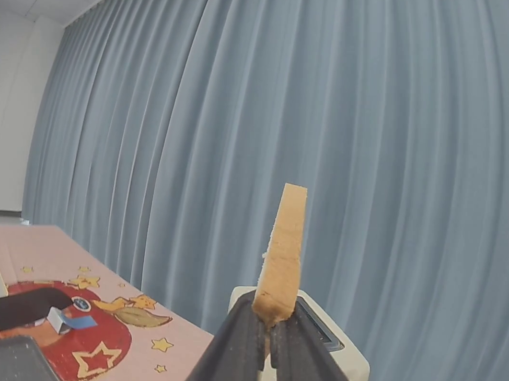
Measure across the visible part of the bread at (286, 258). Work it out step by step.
Actual size ≈ 1.3 cm
Endpoints: (265, 254), (300, 262)
Size in the image = √((300 - 265)² + (262 - 254)²) = 36 px
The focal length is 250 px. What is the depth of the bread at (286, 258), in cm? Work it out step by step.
Distance = focal length · actual size / size in the image = 250 · 1.3 / 36 = 9.0 cm
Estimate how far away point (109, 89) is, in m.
1.643
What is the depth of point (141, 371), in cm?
29.7
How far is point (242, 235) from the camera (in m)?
1.005
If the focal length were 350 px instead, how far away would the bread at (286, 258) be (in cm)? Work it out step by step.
Distance = focal length · actual size / size in the image = 350 · 1.3 / 36 = 12.6 cm
